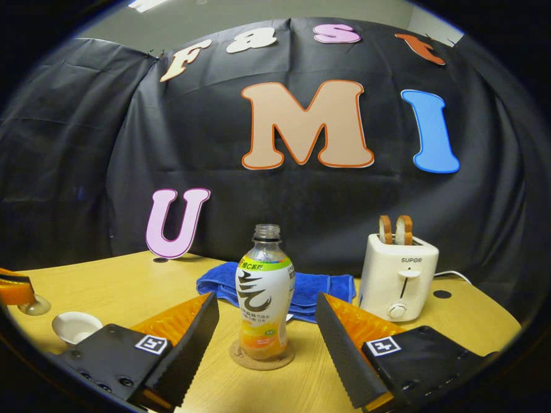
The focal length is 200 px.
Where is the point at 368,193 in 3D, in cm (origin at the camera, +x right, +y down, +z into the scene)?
(22.3, -3.6, 43.3)

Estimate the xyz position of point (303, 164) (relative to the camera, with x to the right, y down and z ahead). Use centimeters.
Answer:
(6.9, -11.8, 47.4)

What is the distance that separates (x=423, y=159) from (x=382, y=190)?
0.491 ft

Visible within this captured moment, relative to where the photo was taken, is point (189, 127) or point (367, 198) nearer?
point (367, 198)

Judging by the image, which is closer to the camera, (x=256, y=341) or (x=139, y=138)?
(x=256, y=341)

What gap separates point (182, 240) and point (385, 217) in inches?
22.96

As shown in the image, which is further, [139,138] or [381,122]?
[139,138]

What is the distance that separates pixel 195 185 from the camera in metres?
0.627

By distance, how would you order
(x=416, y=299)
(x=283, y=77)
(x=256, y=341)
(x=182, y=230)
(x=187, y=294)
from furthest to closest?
(x=182, y=230), (x=283, y=77), (x=187, y=294), (x=416, y=299), (x=256, y=341)

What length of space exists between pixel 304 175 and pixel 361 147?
0.541 feet

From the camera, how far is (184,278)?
439mm

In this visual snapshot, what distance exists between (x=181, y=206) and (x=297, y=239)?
440 mm

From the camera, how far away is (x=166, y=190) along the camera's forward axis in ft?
2.151

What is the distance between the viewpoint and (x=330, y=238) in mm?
476

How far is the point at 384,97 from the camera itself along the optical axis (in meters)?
0.391

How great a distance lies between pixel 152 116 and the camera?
624mm

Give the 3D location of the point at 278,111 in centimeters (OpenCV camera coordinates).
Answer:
(0.9, -29.5, 47.6)

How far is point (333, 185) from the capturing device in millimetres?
458

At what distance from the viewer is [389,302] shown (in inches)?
8.97

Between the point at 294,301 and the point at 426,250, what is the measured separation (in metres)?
0.246

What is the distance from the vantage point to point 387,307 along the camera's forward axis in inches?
8.99

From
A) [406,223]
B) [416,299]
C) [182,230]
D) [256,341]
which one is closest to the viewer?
[256,341]

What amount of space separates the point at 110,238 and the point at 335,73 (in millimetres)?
1167
